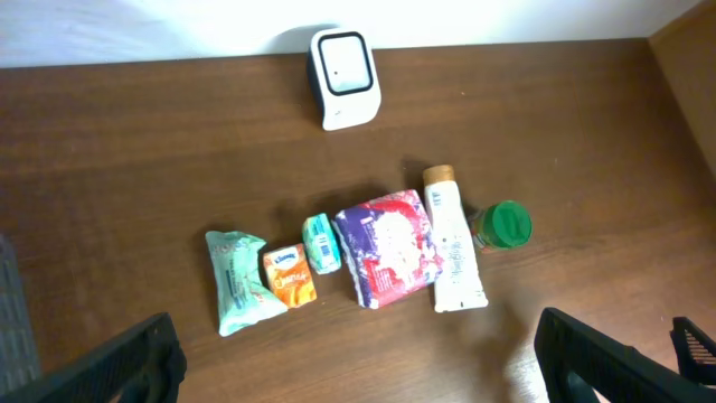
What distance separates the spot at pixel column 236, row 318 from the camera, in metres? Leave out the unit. 0.435
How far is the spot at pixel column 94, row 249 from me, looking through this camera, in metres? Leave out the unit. 0.438
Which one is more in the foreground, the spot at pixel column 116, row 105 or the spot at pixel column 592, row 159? spot at pixel column 116, row 105
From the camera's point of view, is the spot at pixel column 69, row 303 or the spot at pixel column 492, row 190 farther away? spot at pixel column 492, row 190
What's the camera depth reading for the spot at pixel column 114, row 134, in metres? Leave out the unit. 0.479
